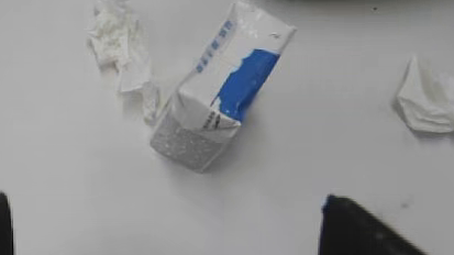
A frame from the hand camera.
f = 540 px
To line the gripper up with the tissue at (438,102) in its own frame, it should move 188 mm right and 65 mm down.
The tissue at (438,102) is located 316 mm from the end effector's fingertips.
